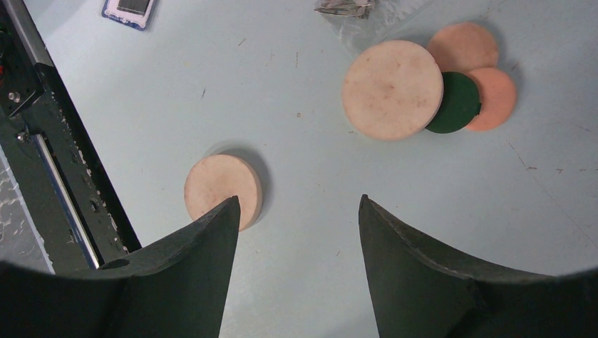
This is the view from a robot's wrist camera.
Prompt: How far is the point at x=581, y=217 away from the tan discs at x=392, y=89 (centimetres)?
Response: 18.6 cm.

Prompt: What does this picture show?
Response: A gripper with two dark fingers is over a pale grey surface with several round discs on it, most of them tan or orange and one dark green.

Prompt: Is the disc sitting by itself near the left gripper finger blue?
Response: No, it's tan.

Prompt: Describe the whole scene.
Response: Two dark gripper fingers reach in from the bottom of the view over a light grey, slightly marked surface. One tan disc sits by itself near the left finger, while a group of tan, orange and dark green discs lies together toward the upper right. A dark strip with a metal rod runs along the left side, and some clear, shiny material is at the top.

